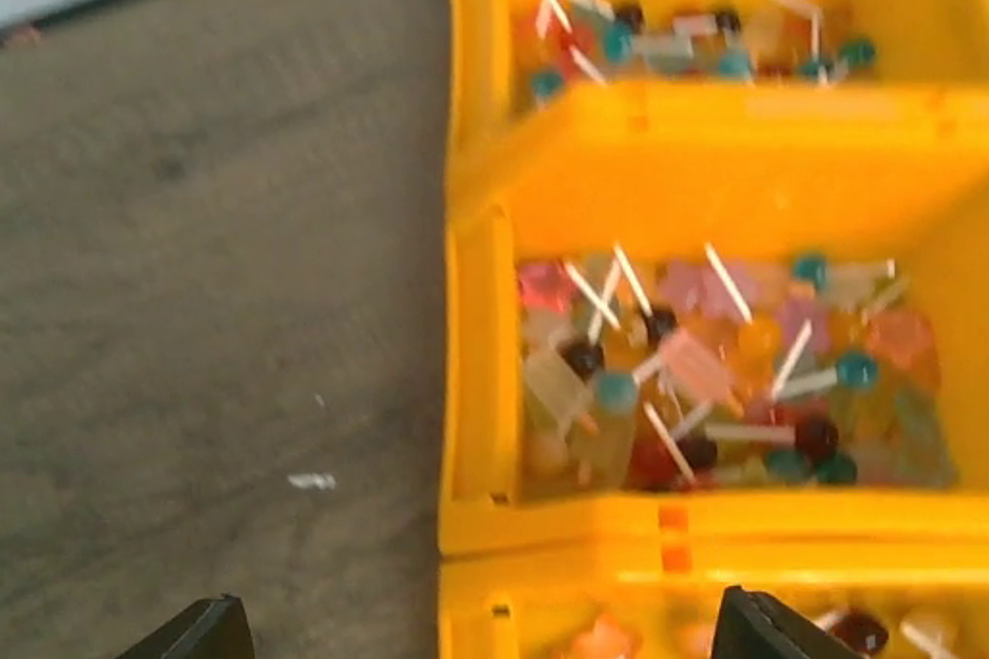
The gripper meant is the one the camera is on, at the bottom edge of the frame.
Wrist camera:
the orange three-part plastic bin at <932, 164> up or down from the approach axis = up
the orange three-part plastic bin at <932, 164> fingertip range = 20.7 cm
